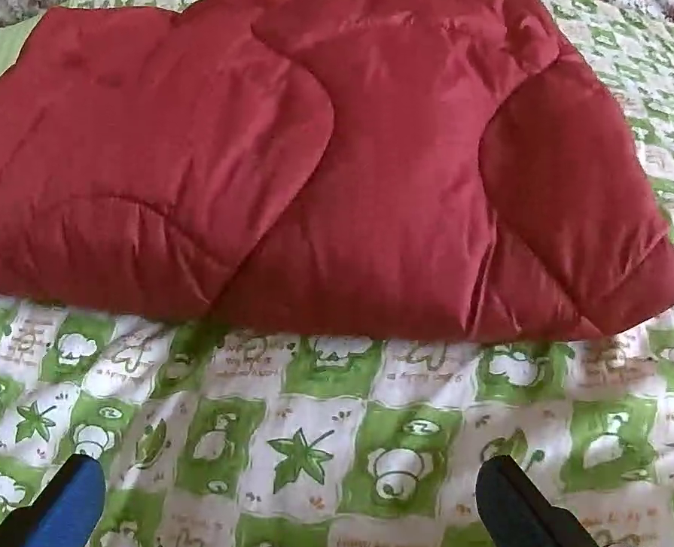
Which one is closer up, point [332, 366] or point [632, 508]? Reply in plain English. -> Point [632, 508] is the nearer one.
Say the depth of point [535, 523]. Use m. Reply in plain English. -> Looks like 0.075 meters.
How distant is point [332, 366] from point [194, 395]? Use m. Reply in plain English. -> Roughly 0.069 meters in a straight line.
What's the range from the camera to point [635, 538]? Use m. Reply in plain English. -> Depth: 0.109 meters.
